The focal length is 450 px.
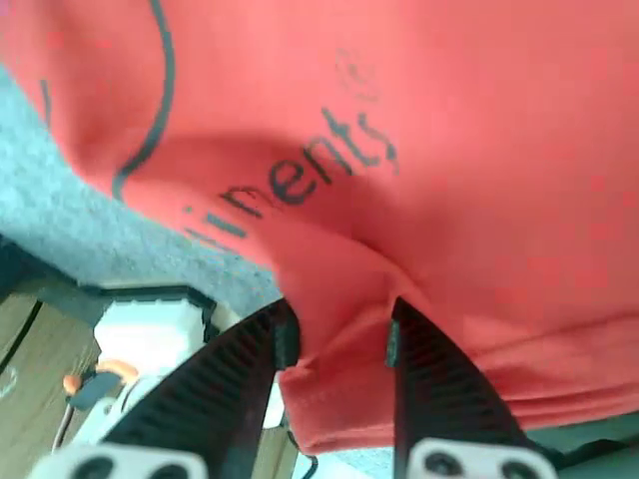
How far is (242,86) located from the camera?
112 millimetres

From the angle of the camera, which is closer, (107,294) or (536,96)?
(536,96)

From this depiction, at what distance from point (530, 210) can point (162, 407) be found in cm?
9.6

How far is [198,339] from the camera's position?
0.215 metres

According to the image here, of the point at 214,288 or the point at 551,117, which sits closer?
the point at 551,117

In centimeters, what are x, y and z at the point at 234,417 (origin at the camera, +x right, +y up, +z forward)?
(-1.8, -3.5, 8.8)

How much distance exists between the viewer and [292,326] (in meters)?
0.125

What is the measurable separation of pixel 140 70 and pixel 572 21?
0.099 m

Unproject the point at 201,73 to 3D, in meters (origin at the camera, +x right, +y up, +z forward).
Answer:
(-0.032, 0.041, 0.112)

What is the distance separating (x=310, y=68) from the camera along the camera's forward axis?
104 millimetres

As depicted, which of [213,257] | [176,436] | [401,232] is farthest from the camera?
[213,257]

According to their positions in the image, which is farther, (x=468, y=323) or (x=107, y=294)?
(x=107, y=294)

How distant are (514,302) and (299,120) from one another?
8.3 cm

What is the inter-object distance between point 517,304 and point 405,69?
0.256 feet

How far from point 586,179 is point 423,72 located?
46 mm

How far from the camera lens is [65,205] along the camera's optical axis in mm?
178

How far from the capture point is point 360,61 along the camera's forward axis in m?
0.101

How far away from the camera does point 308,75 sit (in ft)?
0.347

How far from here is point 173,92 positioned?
0.383ft

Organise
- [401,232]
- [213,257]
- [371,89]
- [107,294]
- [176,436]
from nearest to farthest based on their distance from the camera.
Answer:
1. [176,436]
2. [371,89]
3. [401,232]
4. [213,257]
5. [107,294]

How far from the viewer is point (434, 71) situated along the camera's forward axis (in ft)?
0.321

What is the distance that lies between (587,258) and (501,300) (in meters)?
0.026

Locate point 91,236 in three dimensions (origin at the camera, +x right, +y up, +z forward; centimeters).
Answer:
(-10.0, 0.2, 19.0)
